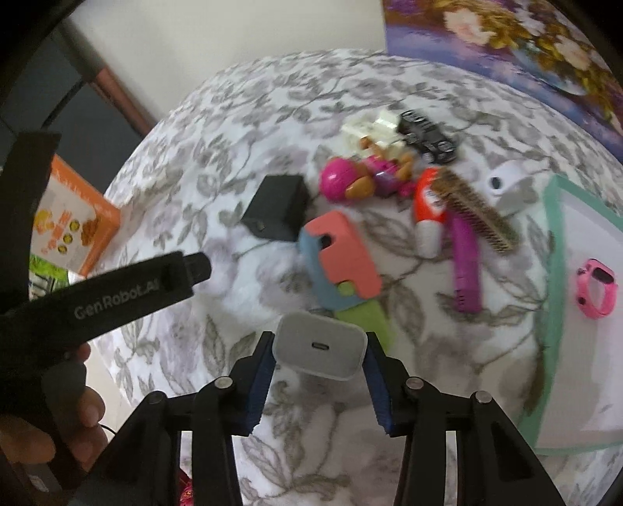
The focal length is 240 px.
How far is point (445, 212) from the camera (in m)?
0.156
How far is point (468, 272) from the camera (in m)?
0.142
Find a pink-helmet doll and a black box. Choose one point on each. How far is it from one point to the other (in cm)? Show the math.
Pink-helmet doll: pixel (358, 179), depth ≈ 16.4 cm
Black box: pixel (277, 214), depth ≈ 17.3 cm
Gap across the image ≈ 6.4 cm
Depth gap = 17.3 − 16.4 = 0.9 cm
Distance = √(gap across the image² + depth gap²) = √(6.4² + 0.9²) = 6.5 cm
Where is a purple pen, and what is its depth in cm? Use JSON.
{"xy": [465, 265], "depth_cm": 14.4}
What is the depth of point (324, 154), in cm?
22.1
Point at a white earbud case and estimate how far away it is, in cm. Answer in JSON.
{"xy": [510, 183], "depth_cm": 12.0}
